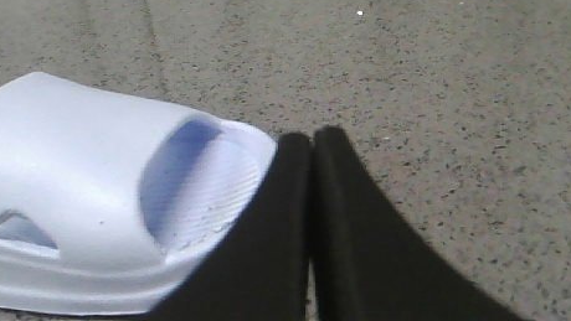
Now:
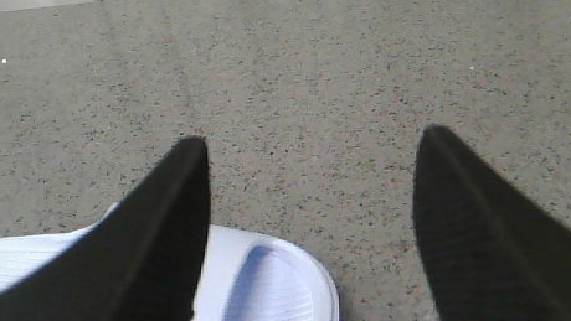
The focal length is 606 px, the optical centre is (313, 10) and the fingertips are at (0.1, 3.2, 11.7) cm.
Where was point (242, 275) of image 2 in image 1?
[175, 145]
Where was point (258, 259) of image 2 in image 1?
[205, 144]
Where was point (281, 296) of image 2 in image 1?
[224, 174]
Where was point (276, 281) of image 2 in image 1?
[221, 162]
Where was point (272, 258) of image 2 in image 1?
[220, 141]
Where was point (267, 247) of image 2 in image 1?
[213, 128]
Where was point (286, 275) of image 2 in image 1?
[234, 154]
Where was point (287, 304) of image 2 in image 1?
[231, 180]
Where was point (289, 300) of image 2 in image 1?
[234, 176]
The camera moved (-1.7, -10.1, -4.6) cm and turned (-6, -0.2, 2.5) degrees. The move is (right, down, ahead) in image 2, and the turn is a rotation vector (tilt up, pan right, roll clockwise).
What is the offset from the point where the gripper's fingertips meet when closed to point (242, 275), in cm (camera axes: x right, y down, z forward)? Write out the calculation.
Same point in image 1: (175, 145)
Lens distortion: small
Without the rotation = (175, 145) rotated by (6, 0.2, -2.5) degrees = (184, 85)
Parallax in y = 85 - 275 = -190 px
Pixels from centre = 85 - 10 = 75 px
Depth = (focal length * move down - pixels from centre * move ahead) / parallax = (606 * (-10.1) - 75 * (-4.6)) / (-190) = (-6120.6 - (-345)) / (-190) = -5775.6 / (-190) = 30.4 cm
Right of the camera = (x - centre x) * depth / focal length = (242 - 313) * 30.4 / 606 = -3.6 cm
Down from the camera = (y - centre y) * depth / focal length = (275 - 10) * 30.4 / 606 = 13.3 cm
From the fingertips = (right, down, depth) - fingertips = (-3.6, 13.3, 30.4) - (0.1, 3.2, 11.7) = (-3.7, 10.1, 18.7) cm
Would closing now pinch that exact spot? no
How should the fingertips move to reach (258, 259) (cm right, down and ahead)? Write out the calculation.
Same point in image 1: (205, 144)
Lens distortion: small
Without the rotation = (205, 144) rotated by (6, 0.2, -2.5) degrees = (214, 83)
Parallax in y = 83 - 259 = -176 px
Pixels from centre = 83 - 10 = 73 px
Depth = (focal length * move down - pixels from centre * move ahead) / parallax = (606 * (-10.1) - 73 * (-4.6)) / (-176) = (-6120.6 - (-335.8)) / (-176) = -5784.8 / (-176) = 32.9 cm
Right of the camera = (x - centre x) * depth / focal length = (258 - 313) * 32.9 / 606 = -3.0 cm
Down from the camera = (y - centre y) * depth / focal length = (259 - 10) * 32.9 / 606 = 13.5 cm
From the fingertips = (right, down, depth) - fingertips = (-3.0, 13.5, 32.9) - (0.1, 3.2, 11.7) = (-3.1, 10.3, 21.2) cm
Would closing now pinch that exact spot? no
